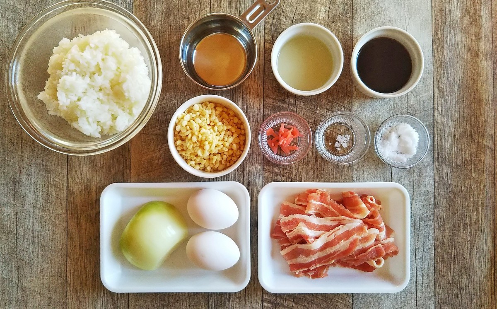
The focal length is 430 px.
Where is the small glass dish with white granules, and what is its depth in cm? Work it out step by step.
Pixel: (401, 141)
Edges: (374, 147), (429, 135)
Size in pixels = sqrt((429 - 374)**2 + (147 - 135)**2) = 56 px
True size ~ 6.2 cm
Distance from the camera = focal length * true size / size in pixels = 430 * 6.2 / 56 = 47.6 cm
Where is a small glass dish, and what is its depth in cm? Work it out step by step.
Pixel: (420, 143)
Edges: (376, 130), (427, 149)
Size in pixels = sqrt((427 - 376)**2 + (149 - 130)**2) = 54 px
True size ~ 6.1 cm
Distance from the camera = focal length * true size / size in pixels = 430 * 6.1 / 54 = 48.6 cm
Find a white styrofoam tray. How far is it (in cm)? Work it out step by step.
Pixel: (177, 261)
Edges: (100, 235), (249, 248)
Size in pixels = sqrt((249 - 100)**2 + (248 - 235)**2) = 150 px
True size ~ 16.4 cm
Distance from the camera = focal length * true size / size in pixels = 430 * 16.4 / 150 = 47.0 cm
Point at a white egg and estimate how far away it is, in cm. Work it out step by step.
Pixel: (213, 251)
Edges: (186, 246), (239, 256)
Size in pixels = sqrt((239 - 186)**2 + (256 - 246)**2) = 54 px
True size ~ 5.6 cm
Distance from the camera = focal length * true size / size in pixels = 430 * 5.6 / 54 = 44.6 cm
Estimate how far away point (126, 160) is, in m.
0.475
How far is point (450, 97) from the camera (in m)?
0.489
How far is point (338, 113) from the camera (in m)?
0.474
